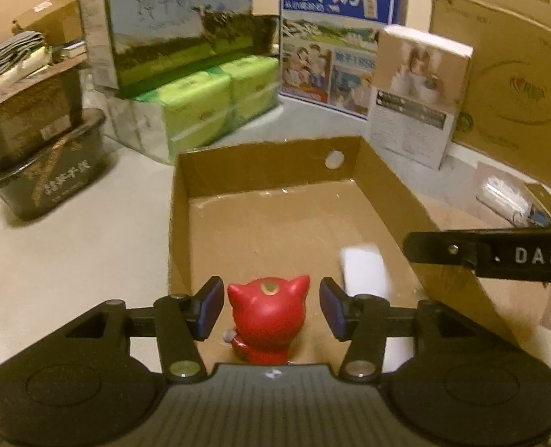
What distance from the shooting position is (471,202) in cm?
34.9

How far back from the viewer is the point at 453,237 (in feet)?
0.410

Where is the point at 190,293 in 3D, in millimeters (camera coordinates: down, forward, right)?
(59, 238, -70)

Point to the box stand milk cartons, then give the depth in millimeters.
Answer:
(177, 25), 340 millimeters

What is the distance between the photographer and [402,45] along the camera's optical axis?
322mm

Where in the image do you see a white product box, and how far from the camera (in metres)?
[417,93], 0.351 metres

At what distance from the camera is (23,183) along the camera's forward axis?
0.887 feet

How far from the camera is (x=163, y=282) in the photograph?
0.259 metres

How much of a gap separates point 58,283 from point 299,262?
249 mm

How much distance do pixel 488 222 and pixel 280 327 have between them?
32.5 centimetres

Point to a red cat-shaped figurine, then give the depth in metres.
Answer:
(267, 317), 0.156 metres

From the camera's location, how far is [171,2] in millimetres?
310

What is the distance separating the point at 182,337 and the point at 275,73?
502 millimetres

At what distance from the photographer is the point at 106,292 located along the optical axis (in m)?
0.246

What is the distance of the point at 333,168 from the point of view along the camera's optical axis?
1.156 ft

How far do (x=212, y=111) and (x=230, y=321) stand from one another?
29.6cm

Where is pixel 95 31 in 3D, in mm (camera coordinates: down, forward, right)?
(-259, 291, -246)

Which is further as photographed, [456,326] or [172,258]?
[172,258]

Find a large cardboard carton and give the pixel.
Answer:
[529,77]

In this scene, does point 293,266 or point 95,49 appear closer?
point 293,266

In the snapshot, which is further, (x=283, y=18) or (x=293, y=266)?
(x=283, y=18)
